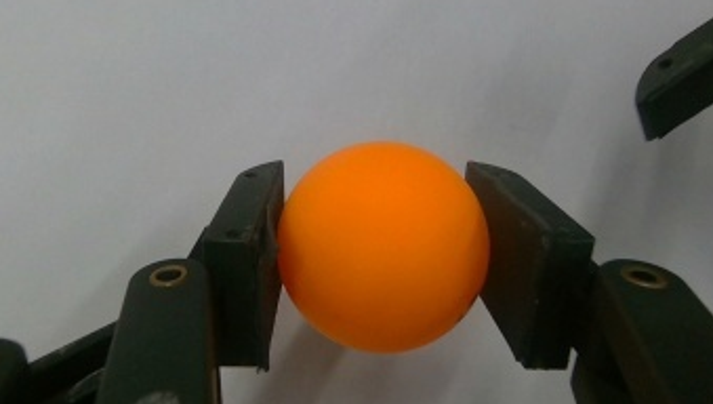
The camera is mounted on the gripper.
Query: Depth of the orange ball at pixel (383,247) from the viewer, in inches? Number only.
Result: 3.0
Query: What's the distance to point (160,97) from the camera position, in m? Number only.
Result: 0.157
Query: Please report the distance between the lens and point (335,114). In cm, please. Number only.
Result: 16.5
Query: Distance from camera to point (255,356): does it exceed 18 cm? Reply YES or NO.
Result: NO
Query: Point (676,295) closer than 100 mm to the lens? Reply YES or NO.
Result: YES
